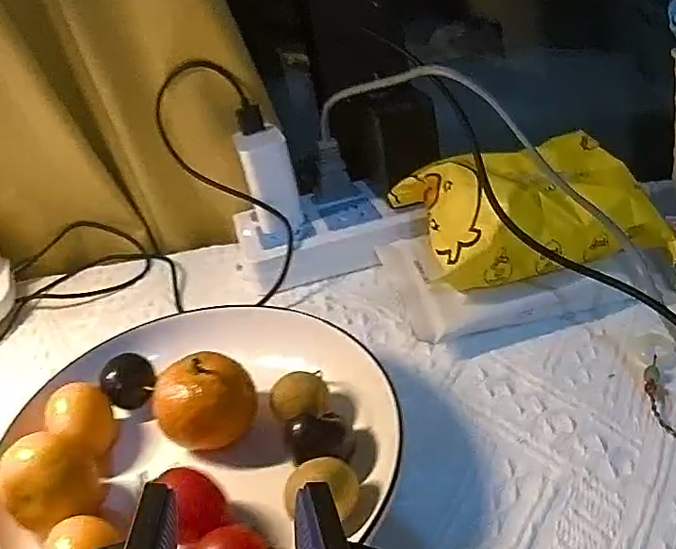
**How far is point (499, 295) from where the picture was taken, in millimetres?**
Point (499, 295) sits about 280 millimetres away.

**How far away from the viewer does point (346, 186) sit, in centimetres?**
It's roughly 38.2 centimetres from the lens.

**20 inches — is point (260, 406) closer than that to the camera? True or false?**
true

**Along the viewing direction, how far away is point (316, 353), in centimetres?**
Roughly 26.1 centimetres from the viewpoint.

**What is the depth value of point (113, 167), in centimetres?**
That's 38.4 centimetres.

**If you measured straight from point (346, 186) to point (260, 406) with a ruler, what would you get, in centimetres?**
Roughly 17.7 centimetres.

